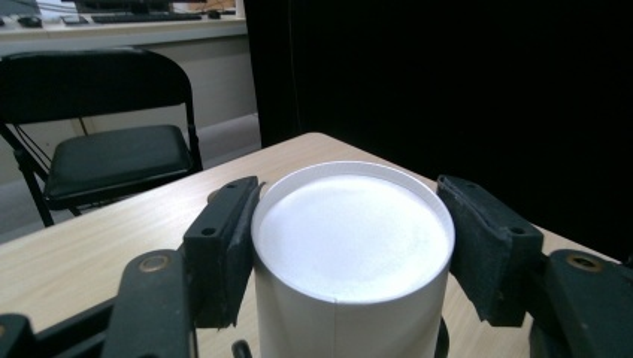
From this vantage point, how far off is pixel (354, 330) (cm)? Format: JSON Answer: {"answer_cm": 7.2}
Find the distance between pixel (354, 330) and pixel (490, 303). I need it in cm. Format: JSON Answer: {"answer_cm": 3.3}
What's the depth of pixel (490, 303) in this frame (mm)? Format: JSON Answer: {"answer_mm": 75}
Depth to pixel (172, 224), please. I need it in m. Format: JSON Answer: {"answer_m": 0.387}
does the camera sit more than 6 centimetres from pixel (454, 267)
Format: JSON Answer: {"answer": true}
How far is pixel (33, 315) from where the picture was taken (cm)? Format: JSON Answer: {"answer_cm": 28.0}
